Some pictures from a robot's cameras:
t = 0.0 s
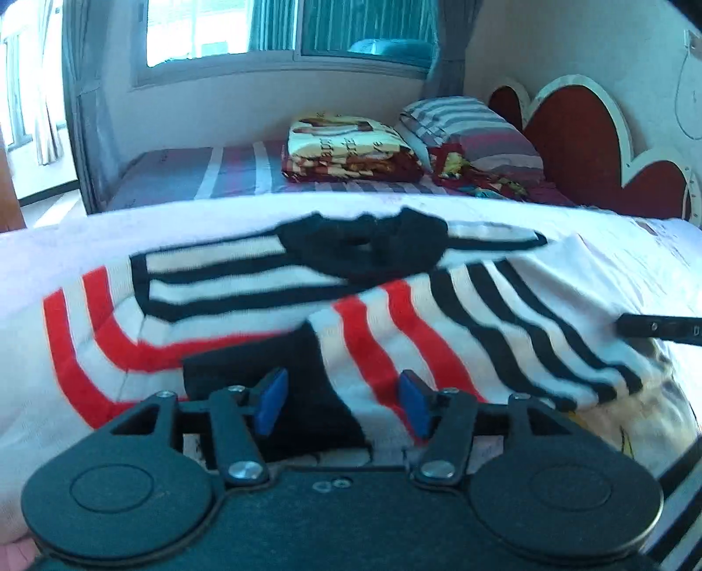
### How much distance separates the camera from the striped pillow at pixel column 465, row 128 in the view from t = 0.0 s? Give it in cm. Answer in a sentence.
The distance from the camera to the striped pillow at pixel column 465, row 128 in the view from t = 0.0 s is 115.0 centimetres.

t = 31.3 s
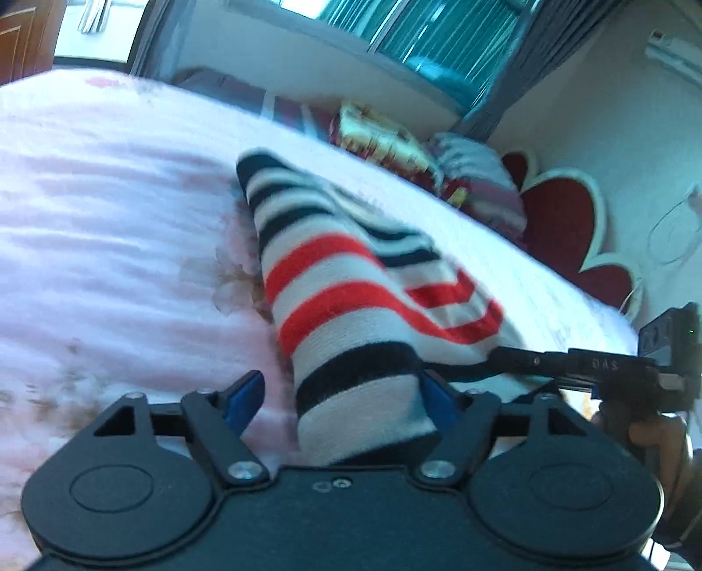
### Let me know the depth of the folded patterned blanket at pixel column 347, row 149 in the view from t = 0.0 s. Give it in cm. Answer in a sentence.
Seen from the camera, the folded patterned blanket at pixel column 347, row 149 in the view from t = 0.0 s lies at a depth of 103.3 centimetres.

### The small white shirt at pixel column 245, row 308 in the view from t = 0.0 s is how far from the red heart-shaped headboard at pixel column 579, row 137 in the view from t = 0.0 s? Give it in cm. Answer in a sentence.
Taking depth into account, the red heart-shaped headboard at pixel column 579, row 137 in the view from t = 0.0 s and the small white shirt at pixel column 245, row 308 in the view from t = 0.0 s are 159.0 centimetres apart.

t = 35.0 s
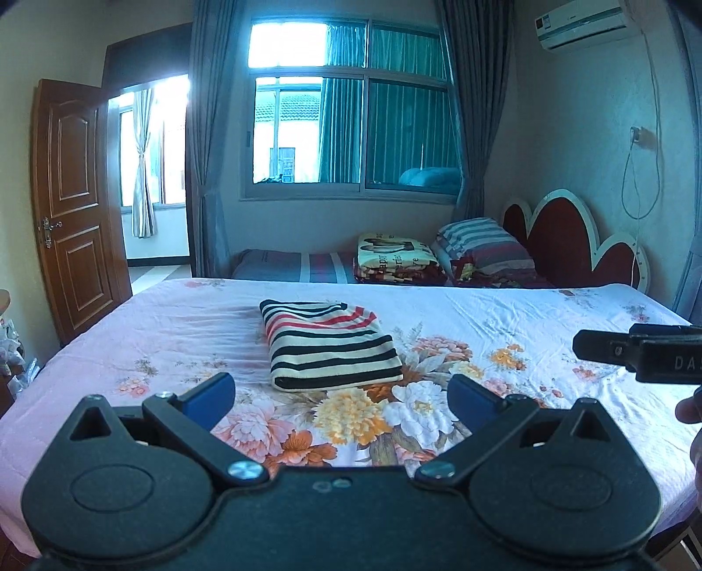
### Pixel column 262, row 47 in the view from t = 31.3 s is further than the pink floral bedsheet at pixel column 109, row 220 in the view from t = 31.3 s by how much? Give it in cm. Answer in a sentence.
Behind the pink floral bedsheet at pixel column 109, row 220 in the view from t = 31.3 s, at a greater camera distance, sits pixel column 262, row 47 in the view from t = 31.3 s, by 112.1 centimetres.

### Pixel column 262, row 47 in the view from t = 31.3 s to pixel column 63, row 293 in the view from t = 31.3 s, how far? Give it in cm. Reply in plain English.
Straight-line distance, pixel column 262, row 47 in the view from t = 31.3 s to pixel column 63, row 293 in the view from t = 31.3 s: 176.2 centimetres.

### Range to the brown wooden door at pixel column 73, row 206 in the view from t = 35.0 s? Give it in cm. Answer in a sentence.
The camera is separated from the brown wooden door at pixel column 73, row 206 in the view from t = 35.0 s by 163.0 centimetres.

